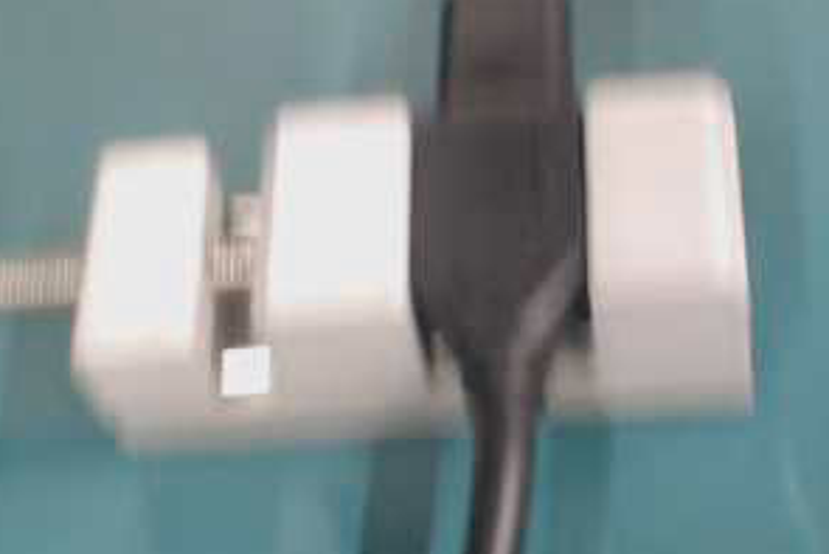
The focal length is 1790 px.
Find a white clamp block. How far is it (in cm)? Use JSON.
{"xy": [144, 324], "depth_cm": 17.1}
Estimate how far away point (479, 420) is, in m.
0.162
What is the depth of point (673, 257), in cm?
16.1
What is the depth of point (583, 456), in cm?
18.3
